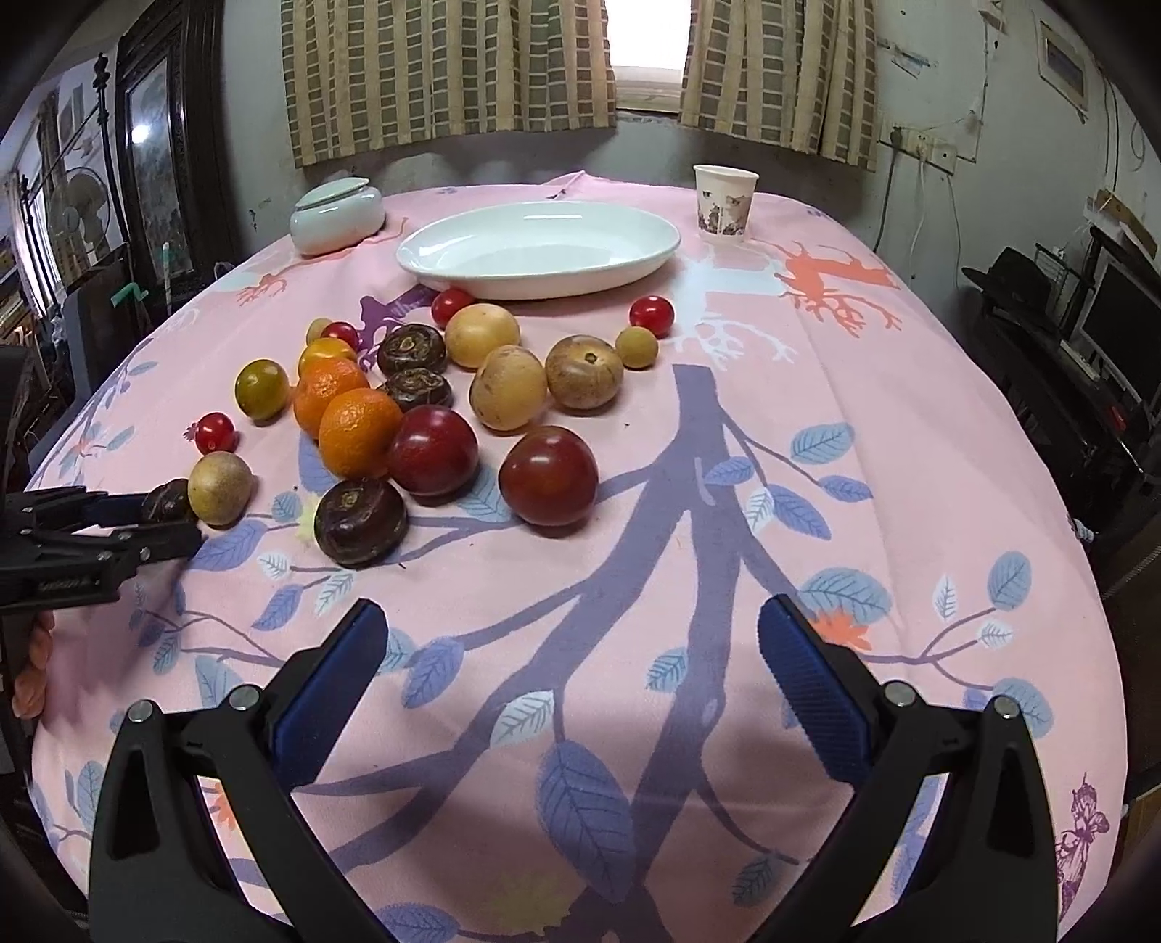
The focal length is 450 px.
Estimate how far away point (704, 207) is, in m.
0.408
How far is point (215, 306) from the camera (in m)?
0.381
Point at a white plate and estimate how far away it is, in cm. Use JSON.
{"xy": [514, 250], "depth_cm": 40.0}
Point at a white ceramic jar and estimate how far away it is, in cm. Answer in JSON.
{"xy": [345, 211], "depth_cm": 44.4}
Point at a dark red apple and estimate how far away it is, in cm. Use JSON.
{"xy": [433, 456], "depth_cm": 17.5}
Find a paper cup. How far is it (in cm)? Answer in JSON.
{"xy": [723, 188], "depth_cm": 37.6}
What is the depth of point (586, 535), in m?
0.180
